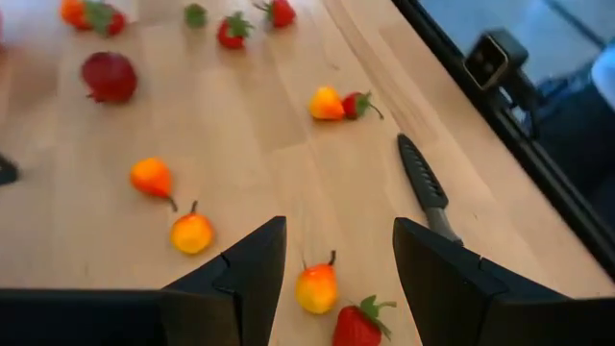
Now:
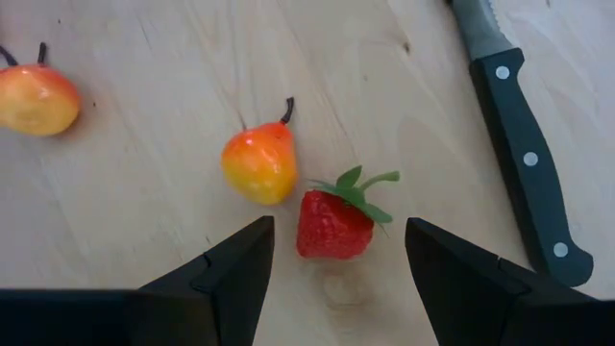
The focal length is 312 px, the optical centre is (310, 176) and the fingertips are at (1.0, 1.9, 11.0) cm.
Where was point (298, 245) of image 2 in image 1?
[334, 343]
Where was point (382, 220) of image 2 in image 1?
[387, 329]
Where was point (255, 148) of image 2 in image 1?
[315, 278]
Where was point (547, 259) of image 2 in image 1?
out of view
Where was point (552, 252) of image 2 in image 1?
out of view
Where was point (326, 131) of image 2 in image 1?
[352, 272]
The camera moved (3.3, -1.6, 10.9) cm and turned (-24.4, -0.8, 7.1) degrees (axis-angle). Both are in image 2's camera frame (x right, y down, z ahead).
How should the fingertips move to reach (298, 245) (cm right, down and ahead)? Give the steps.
In image 1: (334, 343)
Lens distortion: small
Without the rotation = (334, 343) rotated by (24.4, 0.8, -7.1) degrees = (346, 193)
Shift in y = 193 - 245 = -52 px
Pixels from centre = 193 - 176 = 17 px
Depth = (focal length * move down - pixels from centre * move ahead) / shift = (312 * (-1.6) - 17 * 10.9) / (-52) = (-499.2 - 185.3) / (-52) = -684.5 / (-52) = 13.2 cm
Right of the camera = (x - centre x) * depth / focal length = (298 - 310) * 13.2 / 312 = -0.5 cm
Down from the camera = (y - centre y) * depth / focal length = (245 - 176) * 13.2 / 312 = 2.9 cm
From the fingertips = (right, down, depth) - fingertips = (-0.5, 2.9, 13.2) - (1.0, 1.9, 11.0) = (-1.5, 1.0, 2.2) cm
If I closed now, would that point be between the fingertips? no
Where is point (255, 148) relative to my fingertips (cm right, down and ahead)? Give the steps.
In image 1: (315, 278)
Lens distortion: small
Without the rotation = (315, 278) rotated by (24.4, 0.8, -7.1) degrees = (323, 140)
Shift in x = 323 - 255 = 68 px
Pixels from centre = 323 - 310 = 13 px
Depth = (focal length * move right - pixels from centre * move ahead) / shift = (312 * 3.3 - 13 * 10.9) / 68 = (1029.6 - 141.7) / 68 = 887.9 / 68 = 13.1 cm
Right of the camera = (x - centre x) * depth / focal length = (255 - 310) * 13.1 / 312 = -2.3 cm
Down from the camera = (y - centre y) * depth / focal length = (148 - 176) * 13.1 / 312 = -1.2 cm
From the fingertips = (right, down, depth) - fingertips = (-2.3, -1.2, 13.1) - (1.0, 1.9, 11.0) = (-3.3, -3.1, 2.1) cm
If I closed now, would that point be between the fingertips? no
